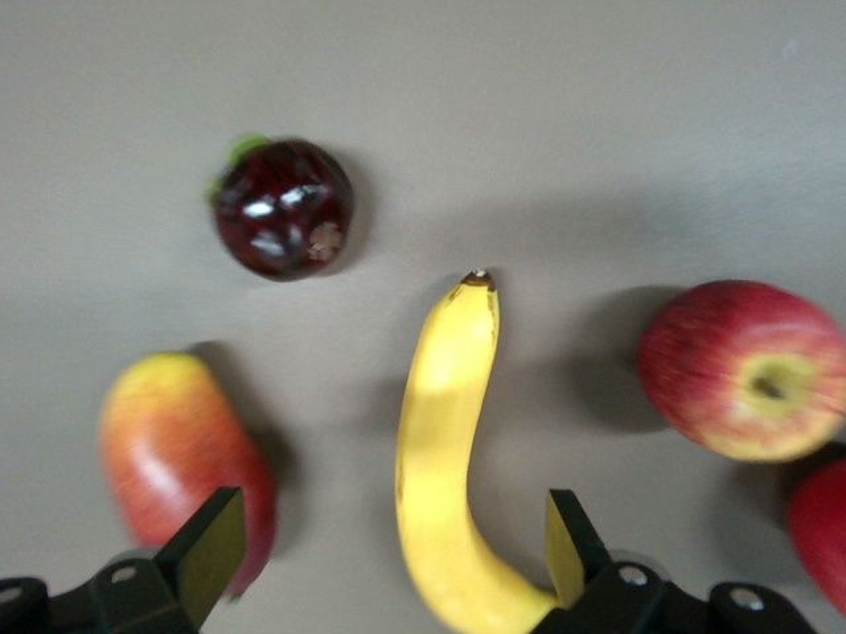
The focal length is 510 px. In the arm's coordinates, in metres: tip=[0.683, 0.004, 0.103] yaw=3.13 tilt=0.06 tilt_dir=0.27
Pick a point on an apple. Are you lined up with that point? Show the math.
Apple: pixel (746, 370)
Spot straight below the gripper: (412, 446)
Gap right in the picture ≈ 0.128 m
Gap up in the picture ≈ 0.039 m
Picture right, in the arm's axes = (cos(yaw), sin(yaw)) = (cos(3.13), sin(3.13)) = (-1.000, 0.012)
Picture up, in the arm's axes = (-sin(yaw), cos(yaw)) = (-0.012, -1.000)
Move = gap right × picture right + gap up × picture up = 0.128 × (-1.000, 0.012) + 0.039 × (-0.012, -1.000) = (-0.128, -0.037) m
Goal = tip + move = (0.683, 0.004) + (-0.128, -0.037) = (0.555, -0.033) m
Distance to move = √((-0.128)² + (-0.037)²) = 0.133 m
Lined up (within 0.02 m)? 0.133 ≥ 0.02, so no
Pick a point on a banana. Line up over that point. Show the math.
Banana: pixel (443, 449)
Spot straight below the gripper: (412, 446)
Gap right in the picture ≈ 0.013 m
Gap up in the picture ≈ -0.002 m
Picture right, in the arm's axes = (cos(yaw), sin(yaw)) = (cos(3.13), sin(3.13)) = (-1.000, 0.012)
Picture up, in the arm's axes = (-sin(yaw), cos(yaw)) = (-0.012, -1.000)
Move = gap right × picture right + gap up × picture up = 0.013 × (-1.000, 0.012) + (-0.002) × (-0.012, -1.000) = (-0.013, 0.002) m
Goal = tip + move = (0.683, 0.004) + (-0.013, 0.002) = (0.670, 0.006) m
Distance to move = √((-0.013)² + 0.002²) = 0.013 m
Lined up before moving (within 0.02 m)? 0.013 < 0.02, so yes
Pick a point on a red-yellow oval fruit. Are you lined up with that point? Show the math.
Red-yellow oval fruit: pixel (180, 456)
Spot straight below the gripper: (412, 446)
Gap right in the picture ≈ -0.100 m
Gap up in the picture ≈ 0.000 m
Picture right, in the arm's axes = (cos(yaw), sin(yaw)) = (cos(3.13), sin(3.13)) = (-1.000, 0.012)
Picture up, in the arm's axes = (-sin(yaw), cos(yaw)) = (-0.012, -1.000)
Move = gap right × picture right + gap up × picture up = -0.100 × (-1.000, 0.012) + 0.000 × (-0.012, -1.000) = (0.100, -0.001) m
Goal = tip + move = (0.683, 0.004) + (0.100, -0.001) = (0.783, 0.003) m
Distance to move = √(0.100² + (-0.001)²) = 0.100 m
Lined up (within 0.02 m)? 0.100 ≥ 0.02, so no
